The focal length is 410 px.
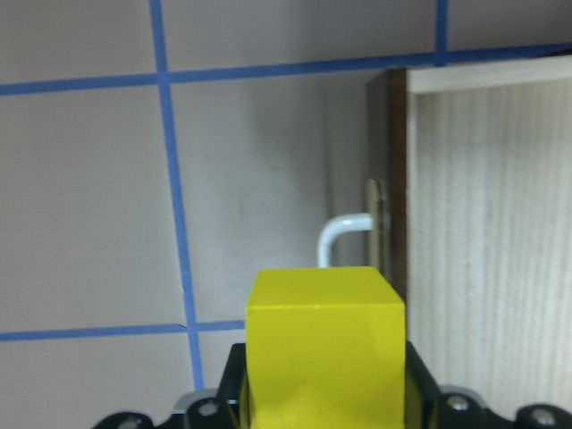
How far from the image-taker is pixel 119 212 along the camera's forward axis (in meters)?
0.39

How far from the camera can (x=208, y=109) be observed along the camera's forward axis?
368mm

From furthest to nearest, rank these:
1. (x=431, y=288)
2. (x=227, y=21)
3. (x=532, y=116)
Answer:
(x=227, y=21) → (x=431, y=288) → (x=532, y=116)

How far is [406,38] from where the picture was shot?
0.35 metres

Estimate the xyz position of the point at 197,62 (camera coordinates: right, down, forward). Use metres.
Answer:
(-0.078, -0.134, 0.359)

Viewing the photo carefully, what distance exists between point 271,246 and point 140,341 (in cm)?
16.7

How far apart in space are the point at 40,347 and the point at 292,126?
33.8 cm

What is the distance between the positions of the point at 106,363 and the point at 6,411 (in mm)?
128

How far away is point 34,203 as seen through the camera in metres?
0.39

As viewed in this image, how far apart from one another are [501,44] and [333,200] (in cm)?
19.8

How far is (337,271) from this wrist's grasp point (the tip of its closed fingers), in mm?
37

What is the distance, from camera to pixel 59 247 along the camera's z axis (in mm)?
398

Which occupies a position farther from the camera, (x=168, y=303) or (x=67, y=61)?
(x=168, y=303)

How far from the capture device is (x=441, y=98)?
0.25 metres

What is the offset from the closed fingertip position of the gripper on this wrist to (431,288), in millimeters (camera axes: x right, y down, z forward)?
(82, -10, 113)

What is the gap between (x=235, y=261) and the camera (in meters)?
0.40

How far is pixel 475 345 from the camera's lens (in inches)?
11.33

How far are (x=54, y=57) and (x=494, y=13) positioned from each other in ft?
1.25

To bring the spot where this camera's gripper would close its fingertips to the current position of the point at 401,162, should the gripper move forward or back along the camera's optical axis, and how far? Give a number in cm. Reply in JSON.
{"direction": "forward", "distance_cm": 2.8}

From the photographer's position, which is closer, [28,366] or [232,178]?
[232,178]

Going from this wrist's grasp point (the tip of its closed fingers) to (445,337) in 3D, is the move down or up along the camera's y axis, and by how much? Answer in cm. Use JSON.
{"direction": "down", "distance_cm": 2.6}

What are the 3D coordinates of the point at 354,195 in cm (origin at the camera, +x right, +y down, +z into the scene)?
(6.1, -1.9, 38.6)

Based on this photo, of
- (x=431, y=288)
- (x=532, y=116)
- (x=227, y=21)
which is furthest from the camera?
(x=227, y=21)

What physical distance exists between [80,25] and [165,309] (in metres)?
0.27

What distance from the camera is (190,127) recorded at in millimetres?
372

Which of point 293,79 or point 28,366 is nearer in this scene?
point 293,79

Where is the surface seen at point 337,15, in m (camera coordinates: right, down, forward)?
(0.042, -0.170, 0.351)
